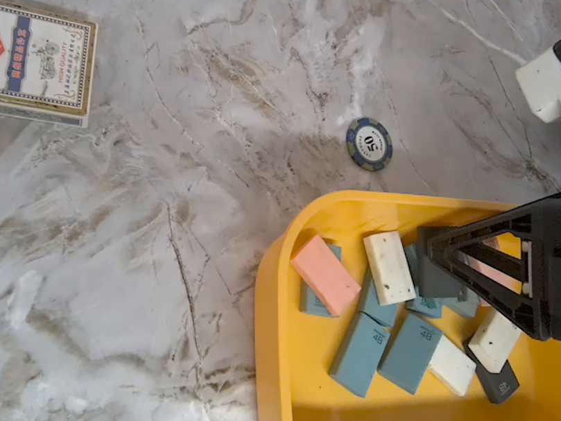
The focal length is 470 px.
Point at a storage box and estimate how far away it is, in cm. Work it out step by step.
Location: (8, 57)
Edge pixels: (0, 113), (20, 5)
Apparent size = sqrt((20 - 0)^2 + (113 - 5)^2) = 110 px
Actual size: about 6.2 cm
Depth = focal length * actual size / apparent size = 470 * 6.2 / 110 = 26.5 cm
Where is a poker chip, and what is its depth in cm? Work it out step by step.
Location: (369, 139)
Edge pixels: (356, 119), (381, 169)
Apparent size = sqrt((381 - 356)^2 + (169 - 119)^2) = 56 px
Actual size: about 4.0 cm
Depth = focal length * actual size / apparent size = 470 * 4.0 / 56 = 33.6 cm
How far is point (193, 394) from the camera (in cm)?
27.6
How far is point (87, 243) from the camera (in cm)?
27.6
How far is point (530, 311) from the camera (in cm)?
24.3
